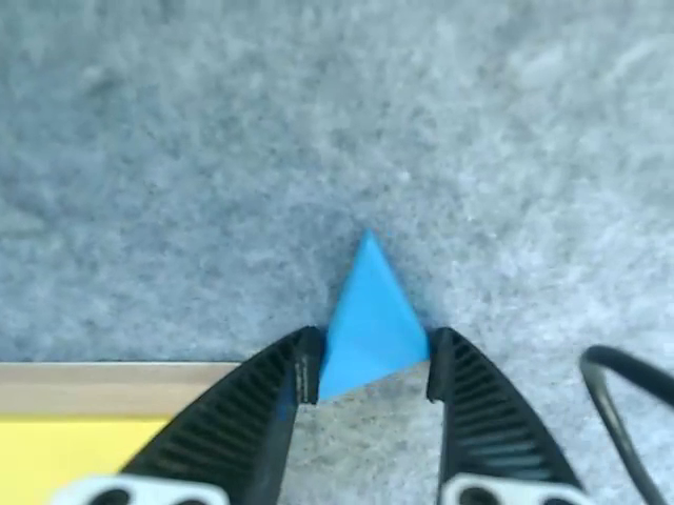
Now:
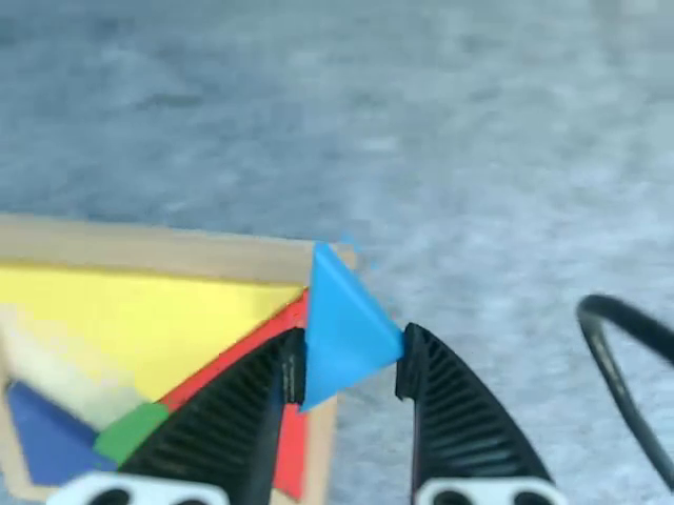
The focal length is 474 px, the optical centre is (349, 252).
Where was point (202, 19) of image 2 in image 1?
[31, 146]
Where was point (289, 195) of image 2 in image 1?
[171, 315]
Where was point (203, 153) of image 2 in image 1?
[66, 281]
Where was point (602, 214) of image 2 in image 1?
[534, 305]
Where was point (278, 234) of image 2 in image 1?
[169, 356]
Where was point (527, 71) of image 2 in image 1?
[410, 163]
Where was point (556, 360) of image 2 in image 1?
hidden
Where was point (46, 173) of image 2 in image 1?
out of view
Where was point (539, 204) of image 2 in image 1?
[457, 301]
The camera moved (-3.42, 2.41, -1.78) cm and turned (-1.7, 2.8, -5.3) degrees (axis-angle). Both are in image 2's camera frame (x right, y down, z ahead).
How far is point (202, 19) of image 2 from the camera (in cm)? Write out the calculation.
Match in image 1: (31, 146)
Lens distortion: small
With the camera's turn undone = (31, 146) rotated by (1.7, -2.8, 5.3) degrees = (6, 96)
Shift in x = 6 - 202 = -196 px
Pixels from centre = 6 - 349 = -343 px
Depth = (focal length · move right - pixels from centre · move ahead) / shift = (474 · (-3.42) - (-343) · (-1.78)) / (-196) = (-1621.08 - 610.54) / (-196) = -2231.62 / (-196) = 11.4 cm
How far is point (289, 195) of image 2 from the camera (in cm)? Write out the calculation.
Match in image 1: (171, 315)
Lens distortion: small
With the camera's turn undone = (171, 315) rotated by (1.7, -2.8, 5.3) degrees = (140, 284)
Shift in x = 140 - 289 = -149 px
Pixels from centre = 140 - 349 = -209 px
Depth = (focal length · move right - pixels from centre · move ahead) / shift = (474 · (-3.42) - (-209) · (-1.78)) / (-149) = (-1621.08 - 372.02) / (-149) = -1993.1 / (-149) = 13.4 cm
